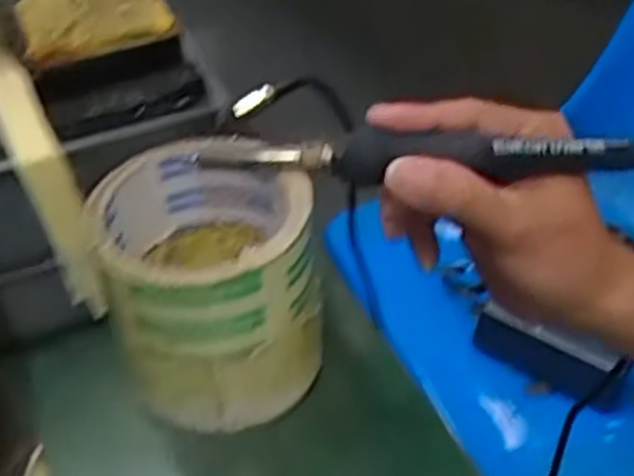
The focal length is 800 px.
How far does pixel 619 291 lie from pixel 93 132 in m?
0.229

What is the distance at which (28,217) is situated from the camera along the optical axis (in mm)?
333

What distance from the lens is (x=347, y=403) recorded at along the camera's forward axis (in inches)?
13.58

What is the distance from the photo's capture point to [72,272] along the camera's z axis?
1.175 feet

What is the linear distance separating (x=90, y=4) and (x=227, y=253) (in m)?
0.129

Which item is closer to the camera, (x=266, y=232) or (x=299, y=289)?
(x=299, y=289)

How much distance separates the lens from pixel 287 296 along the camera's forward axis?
30.5 cm

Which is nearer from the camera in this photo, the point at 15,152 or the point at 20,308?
the point at 15,152

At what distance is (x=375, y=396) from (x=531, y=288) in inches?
3.20

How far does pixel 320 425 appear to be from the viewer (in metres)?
0.337

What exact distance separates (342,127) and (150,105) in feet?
0.639

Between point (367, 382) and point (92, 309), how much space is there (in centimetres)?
13.3

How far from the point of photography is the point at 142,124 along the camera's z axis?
32.9 centimetres

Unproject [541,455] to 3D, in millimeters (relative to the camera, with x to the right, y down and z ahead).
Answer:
(189, 183, 678)

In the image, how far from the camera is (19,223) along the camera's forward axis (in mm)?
333

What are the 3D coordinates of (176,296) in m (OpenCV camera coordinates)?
(-0.049, 0.021, 0.278)

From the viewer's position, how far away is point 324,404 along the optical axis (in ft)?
1.130

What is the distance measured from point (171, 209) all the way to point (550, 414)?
0.463 m

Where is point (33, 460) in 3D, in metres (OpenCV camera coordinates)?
(-0.110, 0.086, 0.306)

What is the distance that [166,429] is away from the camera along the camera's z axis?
32.6 centimetres
